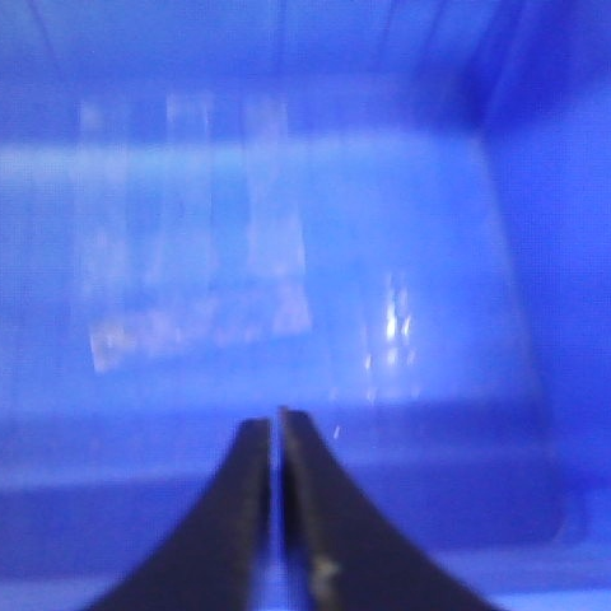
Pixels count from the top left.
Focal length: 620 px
- How far forward is the blue crate at (242, 253), measured from the fingertips along where the gripper points in cm?
- 24.7 cm
- Relative to where the hand is now, is the blue crate at (242, 253) left or right?
- left
